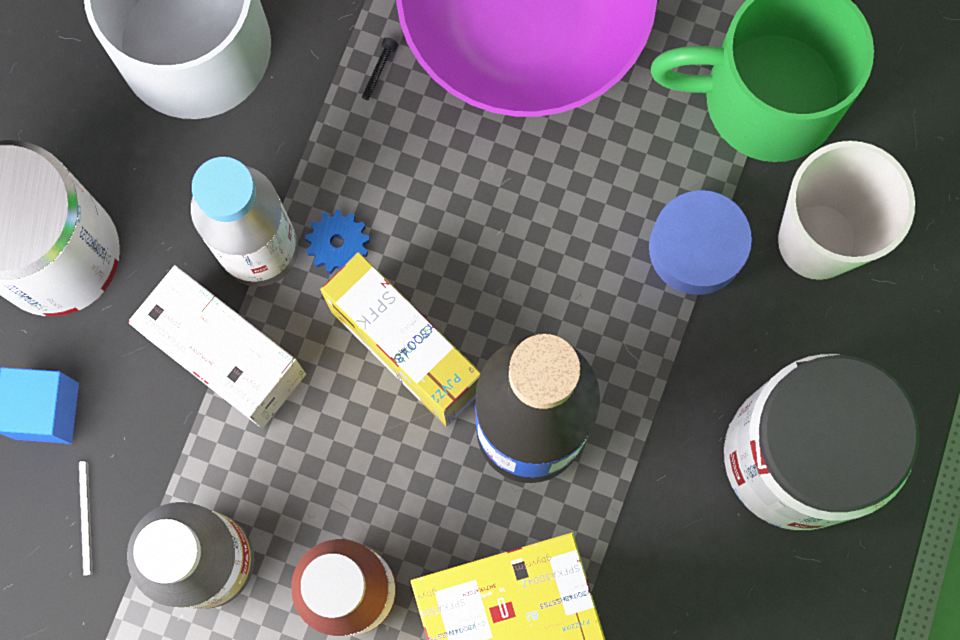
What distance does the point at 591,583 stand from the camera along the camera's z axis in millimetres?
932

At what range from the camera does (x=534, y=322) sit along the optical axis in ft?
3.143

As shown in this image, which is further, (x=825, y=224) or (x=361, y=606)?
(x=825, y=224)

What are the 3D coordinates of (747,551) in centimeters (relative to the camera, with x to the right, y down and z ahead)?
(14.9, 12.9, 93.7)

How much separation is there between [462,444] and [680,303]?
0.148m

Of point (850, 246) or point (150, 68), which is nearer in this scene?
point (150, 68)

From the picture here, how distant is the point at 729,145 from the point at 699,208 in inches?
2.15

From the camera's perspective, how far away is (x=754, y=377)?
95.4 centimetres

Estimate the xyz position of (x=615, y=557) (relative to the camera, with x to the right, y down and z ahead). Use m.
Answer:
(0.075, 0.132, 0.937)

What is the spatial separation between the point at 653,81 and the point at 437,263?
166mm

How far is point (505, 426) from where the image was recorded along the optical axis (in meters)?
0.789

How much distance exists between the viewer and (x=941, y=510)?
1.697 m

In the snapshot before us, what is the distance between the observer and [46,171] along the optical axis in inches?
33.96

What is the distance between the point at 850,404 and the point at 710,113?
22.2 cm

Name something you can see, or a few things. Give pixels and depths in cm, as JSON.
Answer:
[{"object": "cylinder", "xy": [699, 242], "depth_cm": 94.1}, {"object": "bottle", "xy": [243, 222], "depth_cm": 84.9}]

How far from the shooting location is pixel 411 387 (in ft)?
3.024

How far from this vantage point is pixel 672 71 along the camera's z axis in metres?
0.951
